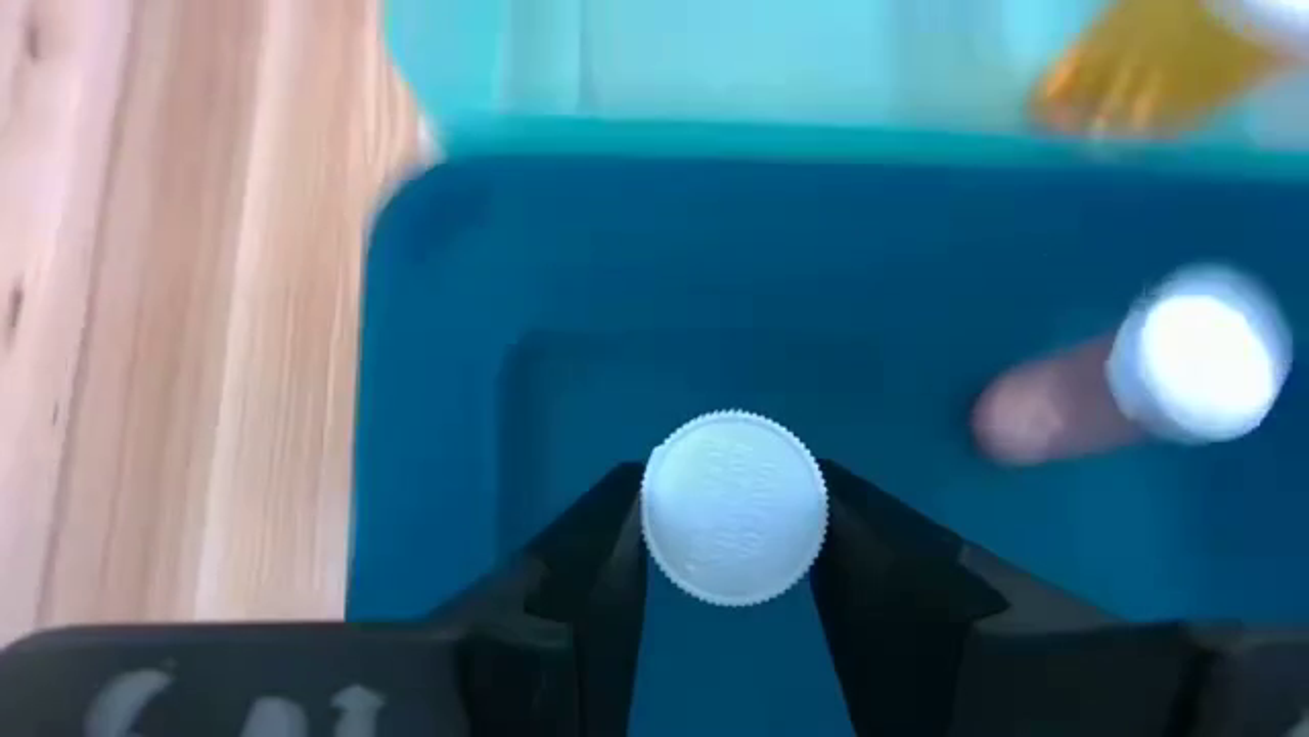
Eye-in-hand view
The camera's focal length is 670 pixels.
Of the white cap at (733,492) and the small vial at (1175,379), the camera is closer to the white cap.
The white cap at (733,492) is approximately 24 millimeters in width.
